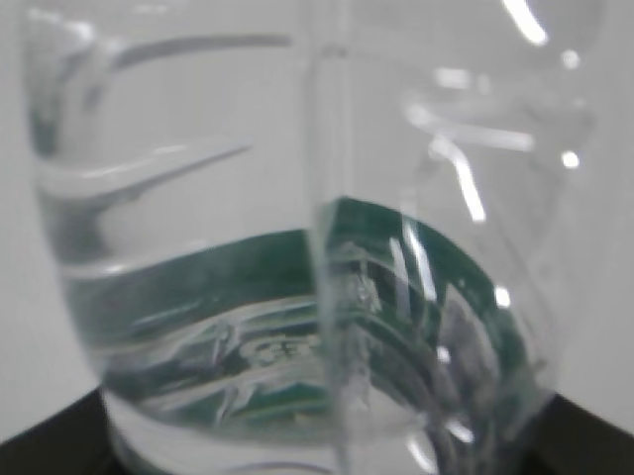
[request] what is distance of the surface at (35, 372) to the camera
Tell me briefly.
[reply] Looks like 10.2 in.
[request] What is the direct line distance between the surface at (72, 334) and the surface at (14, 189)? Tell me briefly.
[reply] approx 3.8 in
[request] Which sits in front relative to the camera, the surface at (14, 189) or the surface at (72, 334)? Tell me briefly.
[reply] The surface at (14, 189) is closer to the camera.
[request] Say how far the surface at (4, 39) is from the surface at (37, 294). Tell me briefly.
[reply] About 5.3 in.
[request] camera to the surface at (35, 354) distance pls
Tell me briefly.
[reply] I'd say 10.3 in.
[request] what is distance of the surface at (4, 39) to the camera
Tell me briefly.
[reply] Approximately 9.9 in.
